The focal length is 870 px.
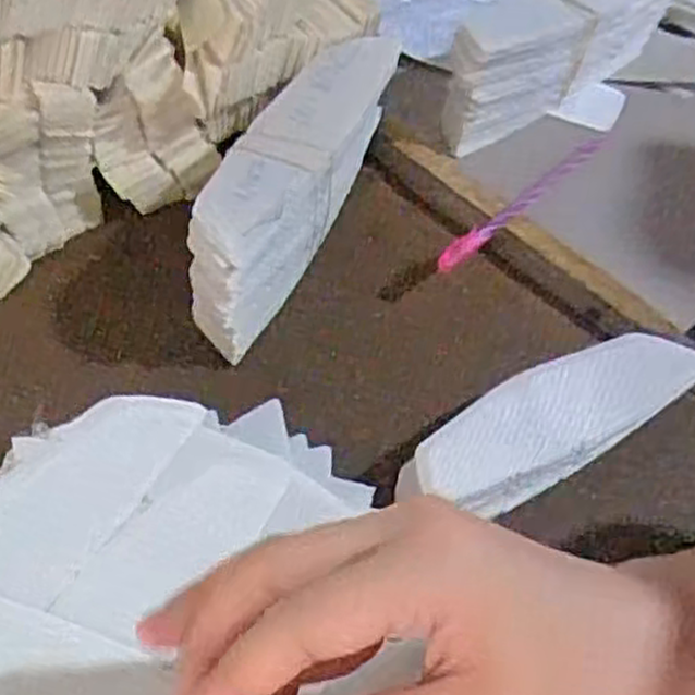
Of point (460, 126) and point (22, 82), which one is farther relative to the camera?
point (460, 126)

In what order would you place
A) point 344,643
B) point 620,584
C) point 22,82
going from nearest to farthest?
point 344,643
point 620,584
point 22,82

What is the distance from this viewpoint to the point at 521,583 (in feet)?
0.748

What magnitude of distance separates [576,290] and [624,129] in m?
0.158

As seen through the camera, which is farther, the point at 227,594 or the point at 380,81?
the point at 380,81

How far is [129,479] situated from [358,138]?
0.256 metres

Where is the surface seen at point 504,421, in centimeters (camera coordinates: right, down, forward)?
(7.9, 3.9, 45.4)

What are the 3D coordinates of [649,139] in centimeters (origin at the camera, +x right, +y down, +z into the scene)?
(20.4, -14.0, 63.5)

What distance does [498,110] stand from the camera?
59.0 cm

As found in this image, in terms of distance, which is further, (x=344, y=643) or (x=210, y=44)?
(x=210, y=44)

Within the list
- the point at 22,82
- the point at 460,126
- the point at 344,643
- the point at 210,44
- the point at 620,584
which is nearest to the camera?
the point at 344,643

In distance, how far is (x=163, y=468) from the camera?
1.174 feet

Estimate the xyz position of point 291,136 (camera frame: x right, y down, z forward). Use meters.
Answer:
(-0.034, -0.119, 0.507)

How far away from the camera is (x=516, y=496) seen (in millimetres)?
444

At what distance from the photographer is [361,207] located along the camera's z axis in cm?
57.1

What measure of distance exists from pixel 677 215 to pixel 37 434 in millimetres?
423

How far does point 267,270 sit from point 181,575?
199 millimetres

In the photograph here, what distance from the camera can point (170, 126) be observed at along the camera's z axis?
1.713 ft

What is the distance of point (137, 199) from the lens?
541 millimetres

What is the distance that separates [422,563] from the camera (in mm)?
216

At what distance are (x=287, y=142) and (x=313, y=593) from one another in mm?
337

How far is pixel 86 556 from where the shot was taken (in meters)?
0.329

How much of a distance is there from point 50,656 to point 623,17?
53.5cm
